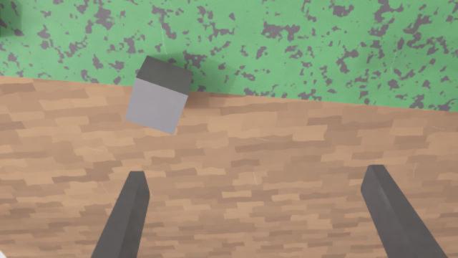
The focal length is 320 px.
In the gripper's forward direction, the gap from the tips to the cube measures 8.8 centimeters.
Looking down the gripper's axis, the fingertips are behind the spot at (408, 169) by 11.7 centimeters.
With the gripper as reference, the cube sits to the left.
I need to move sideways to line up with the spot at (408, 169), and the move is 16.3 centimeters to the right.
